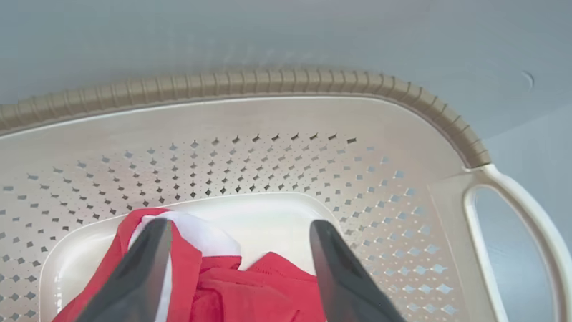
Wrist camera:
Tell me how far into the scene point 326,163 sits, measured from the camera. [m]
=> 0.237 meters
From this vantage point, how far off is point 83,176 (m)?
=> 0.183 meters
From this vantage point, how far off is point 76,218 (m)?
=> 0.216 meters
How much is the distance from point 326,163 to point 83,176 (m)?
=> 0.149 meters
Figure out the depth difference between point 370,175 and the closer point 14,194
[m]
=> 0.055 meters
Pick the farther one: point 10,152 or point 359,152.
=> Point 359,152
In three-dimensional space, how far apart are point 76,218 and point 14,194 (m)?
=> 0.057 meters
